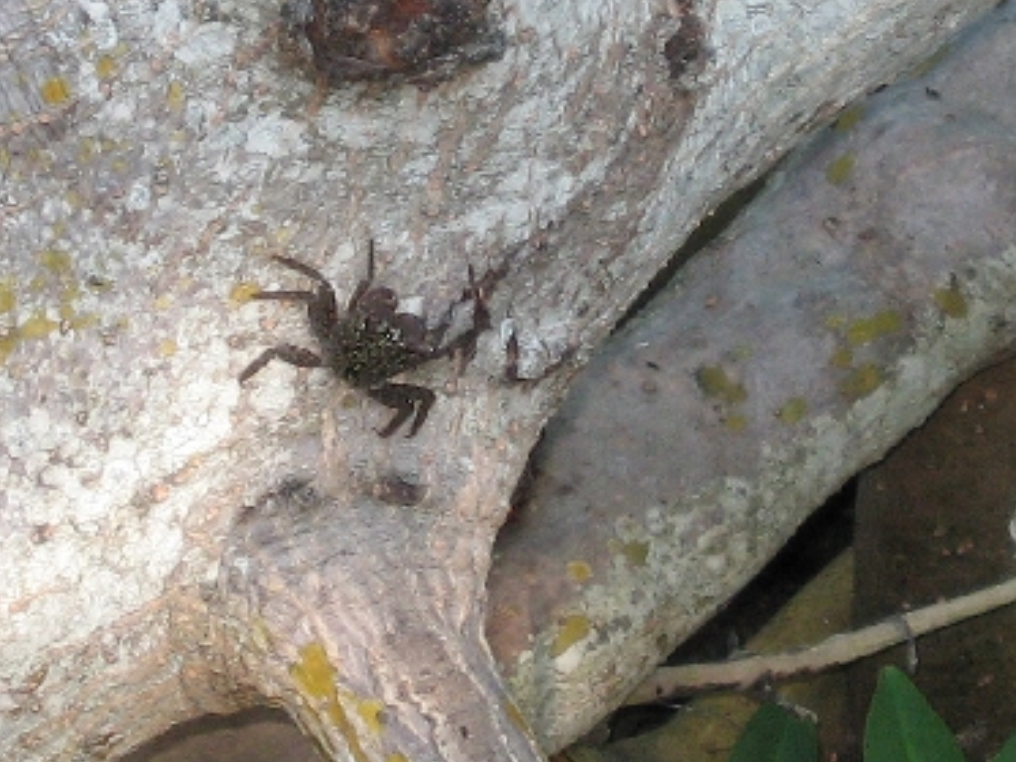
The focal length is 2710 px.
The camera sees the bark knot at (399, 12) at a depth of fifty-nine centimetres.
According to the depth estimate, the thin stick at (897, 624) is ninety centimetres from the camera.
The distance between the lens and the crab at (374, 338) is sixty-three centimetres.
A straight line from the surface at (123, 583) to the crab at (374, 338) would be eight centimetres long.
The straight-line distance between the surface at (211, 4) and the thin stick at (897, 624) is forty-one centimetres.
